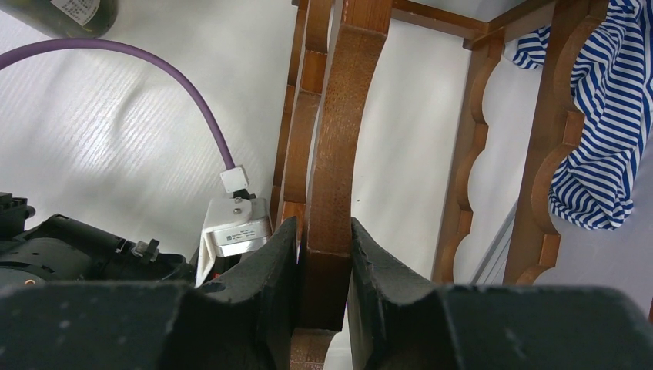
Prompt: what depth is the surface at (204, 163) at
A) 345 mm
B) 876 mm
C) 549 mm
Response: A

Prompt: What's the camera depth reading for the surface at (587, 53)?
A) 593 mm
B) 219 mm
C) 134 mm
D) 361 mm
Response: D

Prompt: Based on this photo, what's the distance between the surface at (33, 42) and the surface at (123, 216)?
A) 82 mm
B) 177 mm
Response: B

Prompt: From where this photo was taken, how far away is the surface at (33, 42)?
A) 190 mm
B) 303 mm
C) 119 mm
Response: B

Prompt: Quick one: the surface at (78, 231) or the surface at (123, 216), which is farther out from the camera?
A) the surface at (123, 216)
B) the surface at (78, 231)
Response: A

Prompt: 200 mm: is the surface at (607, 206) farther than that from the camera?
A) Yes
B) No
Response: A

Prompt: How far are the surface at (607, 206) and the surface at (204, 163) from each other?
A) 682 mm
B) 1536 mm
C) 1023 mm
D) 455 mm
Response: D

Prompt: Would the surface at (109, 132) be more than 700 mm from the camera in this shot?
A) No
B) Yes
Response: A

